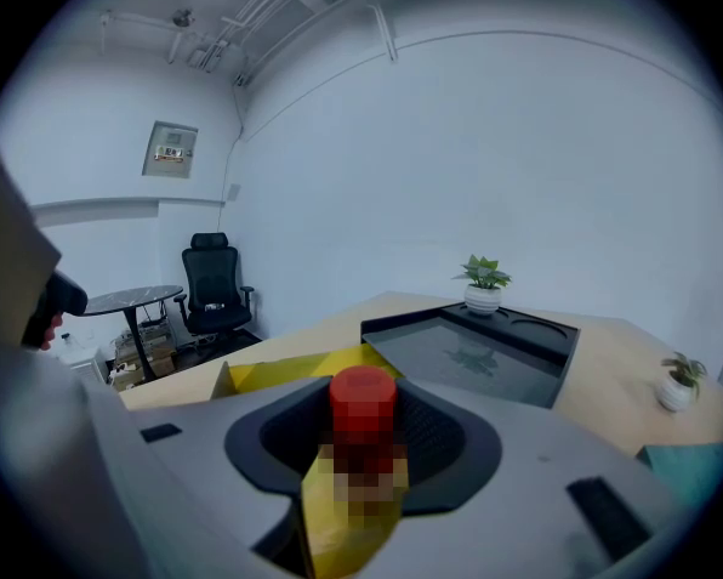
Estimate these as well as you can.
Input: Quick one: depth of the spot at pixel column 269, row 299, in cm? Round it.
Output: 145 centimeters
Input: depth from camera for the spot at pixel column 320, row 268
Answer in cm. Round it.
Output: 107 centimeters
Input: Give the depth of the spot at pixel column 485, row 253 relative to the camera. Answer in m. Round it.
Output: 0.61 meters
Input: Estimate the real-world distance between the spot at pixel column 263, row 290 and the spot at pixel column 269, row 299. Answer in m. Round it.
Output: 0.11 meters
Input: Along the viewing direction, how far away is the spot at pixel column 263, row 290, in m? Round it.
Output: 1.49 meters
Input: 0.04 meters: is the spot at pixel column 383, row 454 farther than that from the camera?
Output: yes
